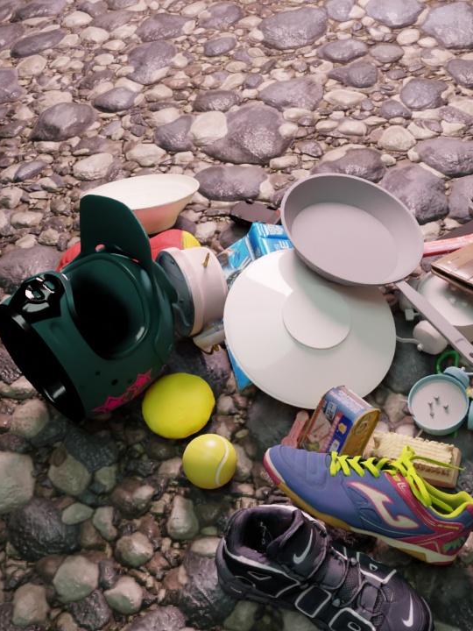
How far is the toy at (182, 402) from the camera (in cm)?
103.7
